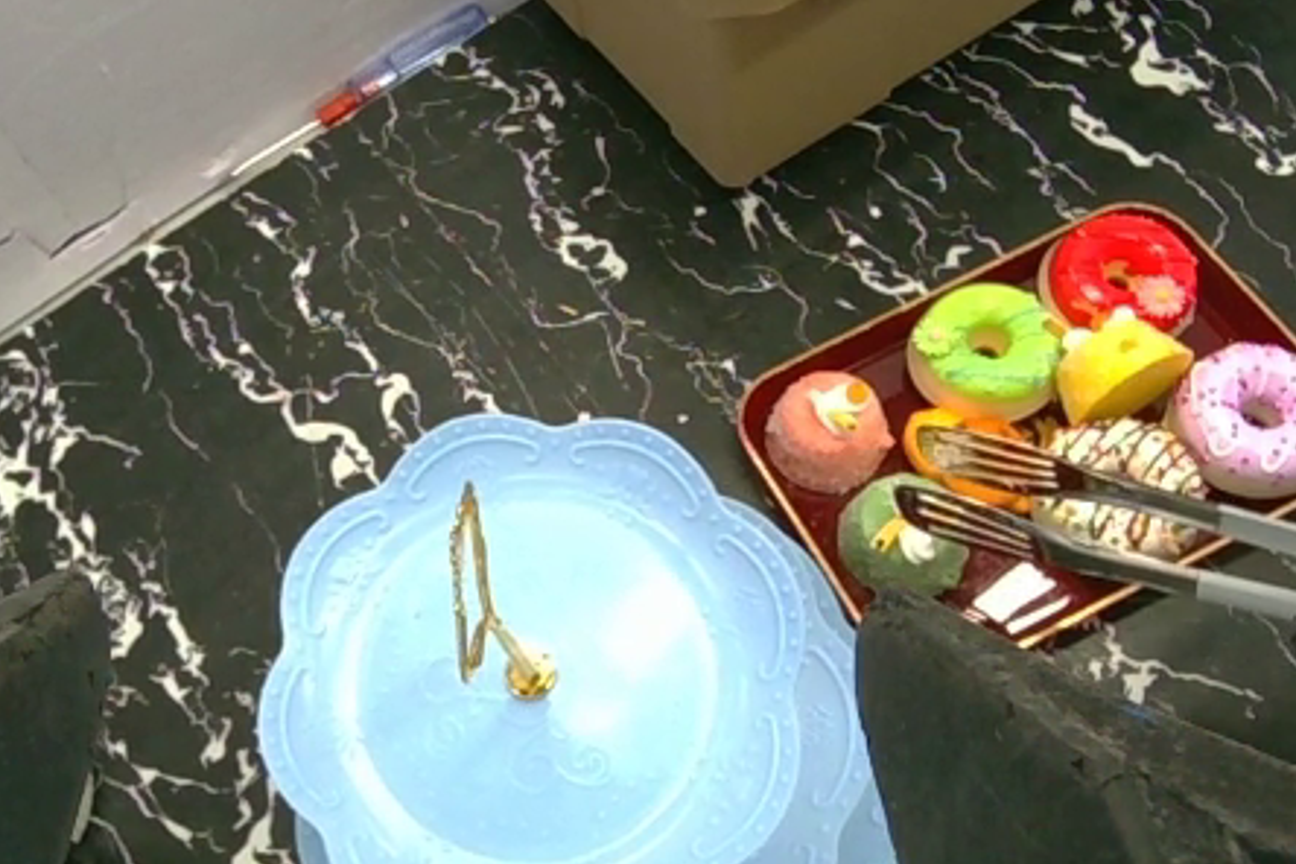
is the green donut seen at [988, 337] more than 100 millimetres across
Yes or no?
no
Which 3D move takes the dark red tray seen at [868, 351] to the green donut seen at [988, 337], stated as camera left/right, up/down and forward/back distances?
right: 48 millimetres, up: 5 millimetres, back: 29 millimetres
